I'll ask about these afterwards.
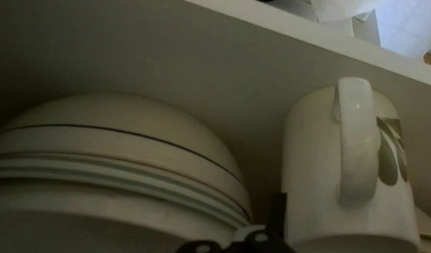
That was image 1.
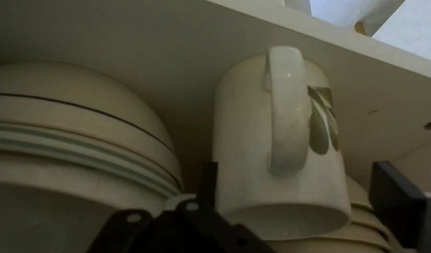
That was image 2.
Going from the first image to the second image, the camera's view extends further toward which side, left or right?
right

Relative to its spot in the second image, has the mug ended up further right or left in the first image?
right

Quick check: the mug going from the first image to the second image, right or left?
left

